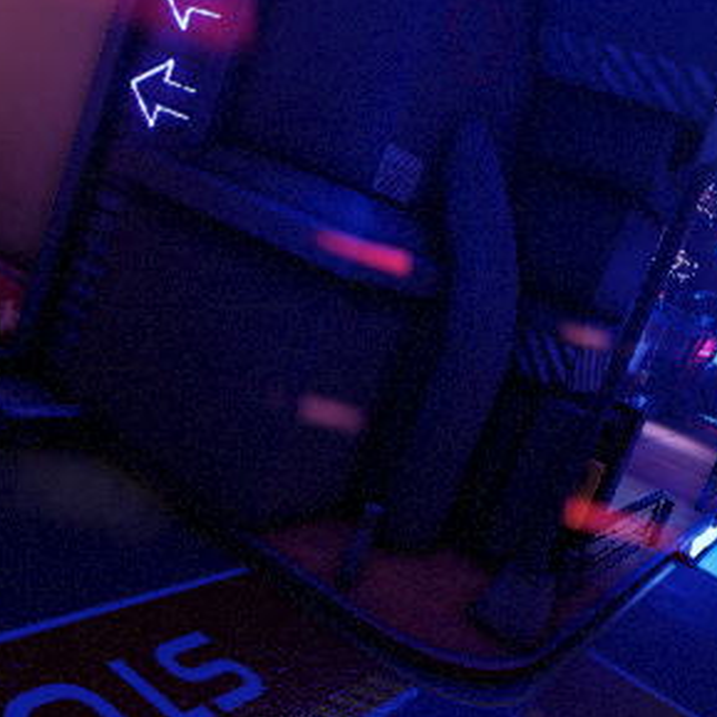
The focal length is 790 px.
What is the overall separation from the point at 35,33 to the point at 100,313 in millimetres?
5680

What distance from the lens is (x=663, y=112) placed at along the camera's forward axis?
11.1 m

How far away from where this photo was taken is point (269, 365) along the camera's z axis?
404 inches

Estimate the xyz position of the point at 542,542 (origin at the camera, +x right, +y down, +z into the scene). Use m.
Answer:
(2.37, 2.34, 9.81)

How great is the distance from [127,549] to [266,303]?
10.9 ft

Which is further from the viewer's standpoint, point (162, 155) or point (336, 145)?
point (162, 155)

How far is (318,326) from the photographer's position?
32.3 feet

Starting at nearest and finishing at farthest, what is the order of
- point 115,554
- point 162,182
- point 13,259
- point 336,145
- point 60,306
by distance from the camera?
point 115,554 → point 336,145 → point 162,182 → point 60,306 → point 13,259

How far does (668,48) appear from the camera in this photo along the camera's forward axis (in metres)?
10.4

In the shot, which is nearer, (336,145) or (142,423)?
(336,145)

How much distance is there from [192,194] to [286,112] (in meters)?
1.65

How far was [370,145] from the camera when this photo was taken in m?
10.1

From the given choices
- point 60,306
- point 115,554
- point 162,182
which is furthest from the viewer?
point 60,306

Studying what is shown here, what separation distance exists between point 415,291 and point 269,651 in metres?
4.81

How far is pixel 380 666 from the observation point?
8674 millimetres

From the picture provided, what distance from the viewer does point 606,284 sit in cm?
1223

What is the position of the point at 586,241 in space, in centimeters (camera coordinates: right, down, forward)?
(364, -184, 1214)

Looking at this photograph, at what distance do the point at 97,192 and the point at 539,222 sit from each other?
680 cm

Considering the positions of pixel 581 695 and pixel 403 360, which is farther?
pixel 403 360

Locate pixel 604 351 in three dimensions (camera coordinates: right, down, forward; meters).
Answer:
(4.12, -0.12, 12.71)

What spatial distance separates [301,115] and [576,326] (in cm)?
505

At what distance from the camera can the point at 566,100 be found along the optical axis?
12011mm

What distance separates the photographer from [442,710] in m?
8.22
